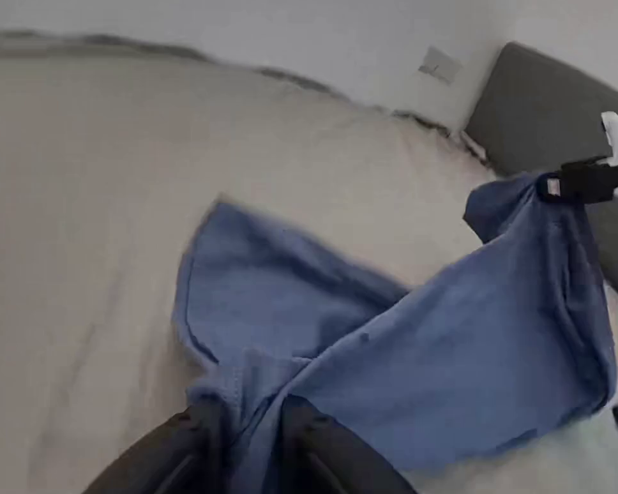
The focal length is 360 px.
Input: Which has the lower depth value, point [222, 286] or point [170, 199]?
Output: It's point [222, 286].
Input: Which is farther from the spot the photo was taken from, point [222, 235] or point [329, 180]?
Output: Point [329, 180], I'd say.
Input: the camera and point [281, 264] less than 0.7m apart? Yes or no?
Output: Yes.
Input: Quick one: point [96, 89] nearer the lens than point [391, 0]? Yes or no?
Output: Yes.
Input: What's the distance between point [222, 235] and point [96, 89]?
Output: Approximately 0.509m.
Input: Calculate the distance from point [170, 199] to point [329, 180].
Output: Close to 0.292m.
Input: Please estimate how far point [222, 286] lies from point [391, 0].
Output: Straight line: 1.267m.
